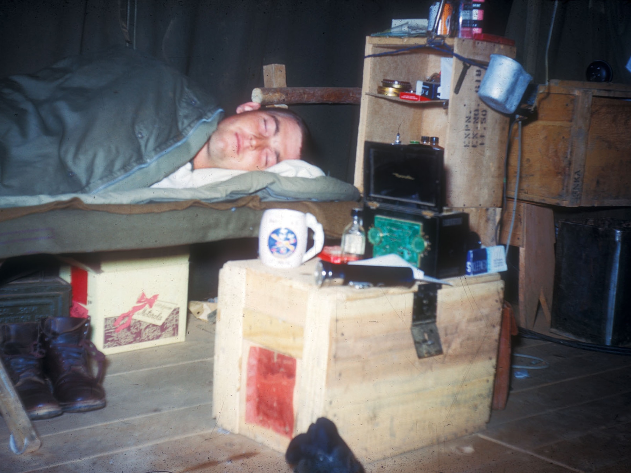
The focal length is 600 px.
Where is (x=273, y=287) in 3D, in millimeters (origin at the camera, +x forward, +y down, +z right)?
(1393, 119, -98)

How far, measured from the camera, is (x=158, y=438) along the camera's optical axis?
4.76ft

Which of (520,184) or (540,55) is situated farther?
(540,55)

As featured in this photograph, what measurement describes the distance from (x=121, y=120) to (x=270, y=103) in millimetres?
713

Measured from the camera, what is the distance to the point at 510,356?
1.77 m

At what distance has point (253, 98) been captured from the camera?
2333 millimetres

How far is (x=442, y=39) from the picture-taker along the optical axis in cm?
191

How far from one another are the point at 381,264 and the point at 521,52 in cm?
191

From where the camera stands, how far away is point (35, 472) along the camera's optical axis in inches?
49.6

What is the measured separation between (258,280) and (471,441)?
694 millimetres

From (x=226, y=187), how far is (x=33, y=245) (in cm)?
52

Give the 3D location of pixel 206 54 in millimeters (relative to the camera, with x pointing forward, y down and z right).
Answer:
(2397, -729, -435)

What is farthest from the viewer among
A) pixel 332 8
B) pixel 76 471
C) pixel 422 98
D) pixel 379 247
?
pixel 332 8

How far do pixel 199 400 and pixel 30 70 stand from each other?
1319 millimetres

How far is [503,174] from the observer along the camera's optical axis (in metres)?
1.98

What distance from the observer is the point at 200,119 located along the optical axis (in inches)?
78.0

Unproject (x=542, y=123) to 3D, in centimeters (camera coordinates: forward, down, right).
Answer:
(234, -44, 88)

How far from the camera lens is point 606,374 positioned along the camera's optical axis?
2.11m

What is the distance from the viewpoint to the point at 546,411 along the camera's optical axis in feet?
5.85

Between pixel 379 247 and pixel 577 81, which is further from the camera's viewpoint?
pixel 577 81

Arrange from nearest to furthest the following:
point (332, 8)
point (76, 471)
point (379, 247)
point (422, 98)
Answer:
point (76, 471) < point (379, 247) < point (422, 98) < point (332, 8)

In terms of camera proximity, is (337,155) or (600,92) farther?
(337,155)

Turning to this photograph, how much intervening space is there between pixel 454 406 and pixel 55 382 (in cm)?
106
